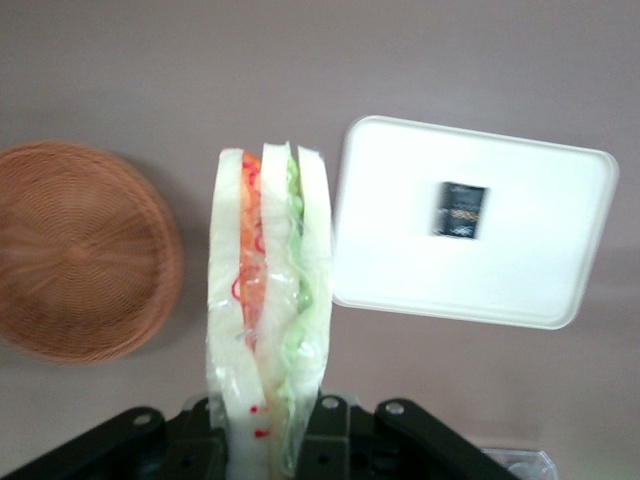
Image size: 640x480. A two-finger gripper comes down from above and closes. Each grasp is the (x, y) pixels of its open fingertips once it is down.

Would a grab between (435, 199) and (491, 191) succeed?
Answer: Yes

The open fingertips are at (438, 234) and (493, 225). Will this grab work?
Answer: No

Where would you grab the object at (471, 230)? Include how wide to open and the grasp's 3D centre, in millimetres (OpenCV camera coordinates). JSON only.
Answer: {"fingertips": [[454, 243], [468, 180]], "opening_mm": 90, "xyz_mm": [195, -46, 544]}

